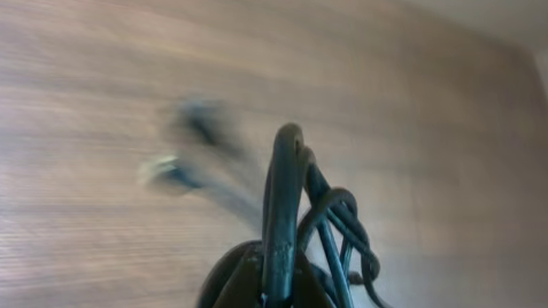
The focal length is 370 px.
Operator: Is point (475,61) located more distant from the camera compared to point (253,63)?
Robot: yes
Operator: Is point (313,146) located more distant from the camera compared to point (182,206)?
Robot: yes
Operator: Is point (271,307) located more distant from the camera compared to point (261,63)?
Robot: no
